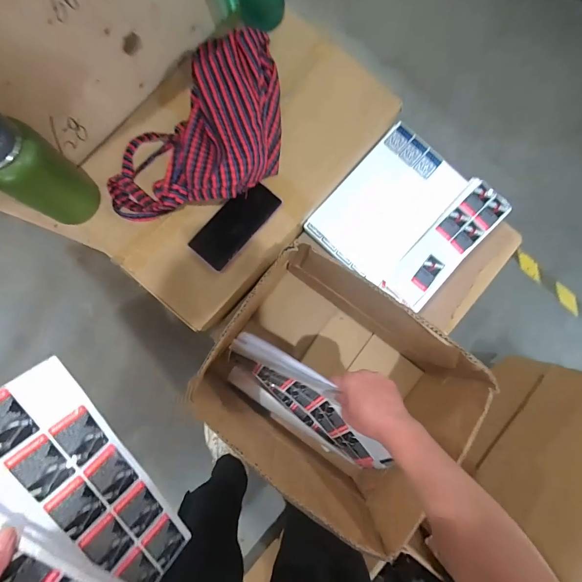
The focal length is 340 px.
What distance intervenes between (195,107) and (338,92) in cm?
23.6

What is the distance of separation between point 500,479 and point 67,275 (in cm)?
131.9

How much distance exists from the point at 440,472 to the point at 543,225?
1672 millimetres

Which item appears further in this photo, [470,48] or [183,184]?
[470,48]

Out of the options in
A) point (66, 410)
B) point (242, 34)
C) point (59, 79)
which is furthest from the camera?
point (242, 34)

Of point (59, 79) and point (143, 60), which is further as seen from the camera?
point (143, 60)

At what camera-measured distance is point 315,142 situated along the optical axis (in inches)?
23.25

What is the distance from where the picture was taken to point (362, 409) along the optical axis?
400 mm

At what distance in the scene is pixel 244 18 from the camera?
641 mm

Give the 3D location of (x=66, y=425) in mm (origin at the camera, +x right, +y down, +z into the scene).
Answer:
(-215, 129, 330)

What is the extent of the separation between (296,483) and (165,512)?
0.505 feet

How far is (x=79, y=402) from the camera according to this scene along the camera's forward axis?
0.340 m

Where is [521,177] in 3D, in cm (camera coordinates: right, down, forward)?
(108.5, -53.5, 162.1)

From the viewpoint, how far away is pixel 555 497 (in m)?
0.655

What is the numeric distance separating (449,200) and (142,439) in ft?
3.612

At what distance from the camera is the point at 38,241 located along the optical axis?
115.2cm

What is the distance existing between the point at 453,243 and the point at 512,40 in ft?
4.495

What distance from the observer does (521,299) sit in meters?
1.130

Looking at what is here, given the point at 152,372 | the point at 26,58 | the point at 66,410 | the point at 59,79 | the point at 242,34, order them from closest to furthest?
the point at 66,410, the point at 26,58, the point at 59,79, the point at 242,34, the point at 152,372

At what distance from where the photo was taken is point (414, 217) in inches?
26.19

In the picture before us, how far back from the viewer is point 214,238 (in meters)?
0.593

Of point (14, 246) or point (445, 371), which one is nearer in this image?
point (445, 371)

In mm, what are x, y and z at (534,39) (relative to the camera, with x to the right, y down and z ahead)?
(982, -1012, 1387)
